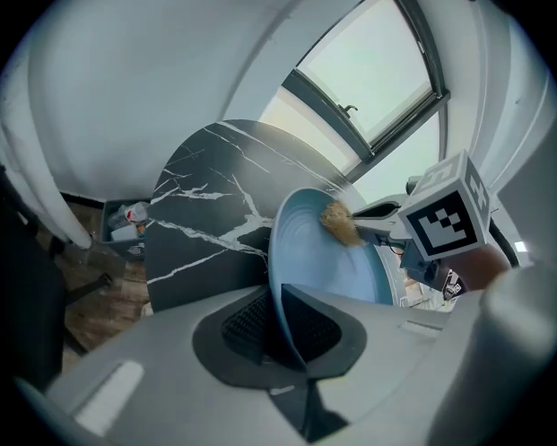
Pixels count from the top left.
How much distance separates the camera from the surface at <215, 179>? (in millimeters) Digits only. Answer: 141
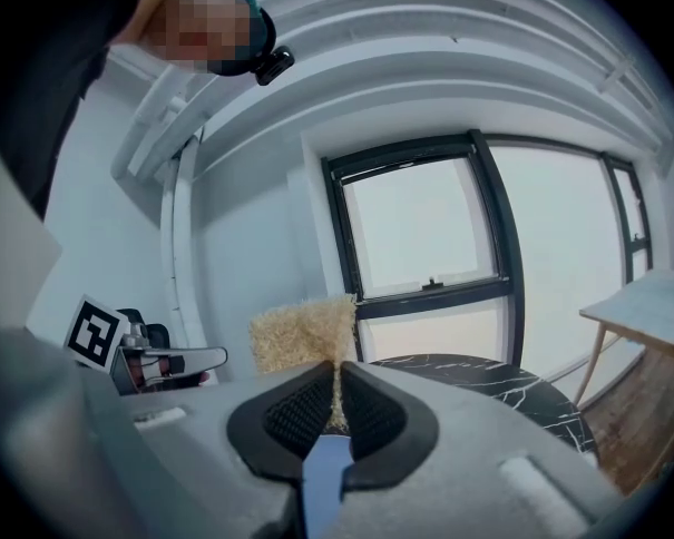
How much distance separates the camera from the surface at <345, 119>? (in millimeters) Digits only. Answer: 624
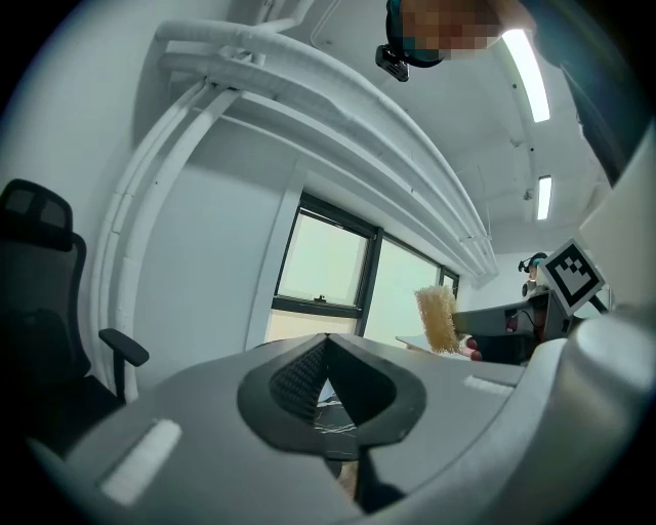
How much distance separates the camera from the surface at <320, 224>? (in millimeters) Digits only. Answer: 1331
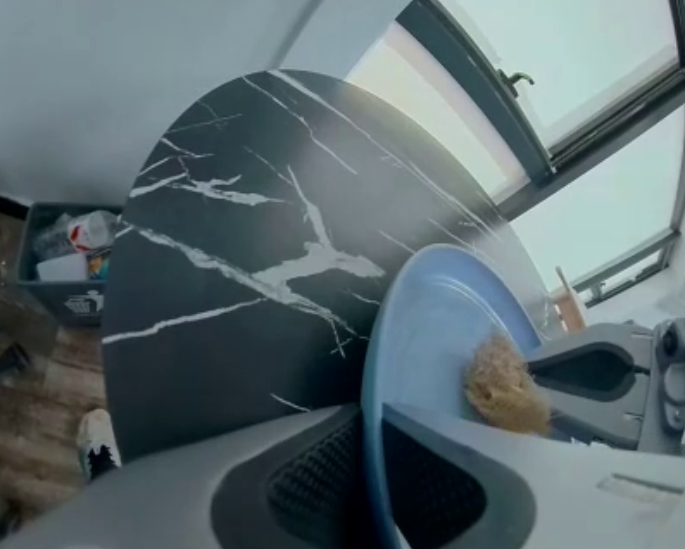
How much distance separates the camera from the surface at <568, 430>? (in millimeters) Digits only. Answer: 116
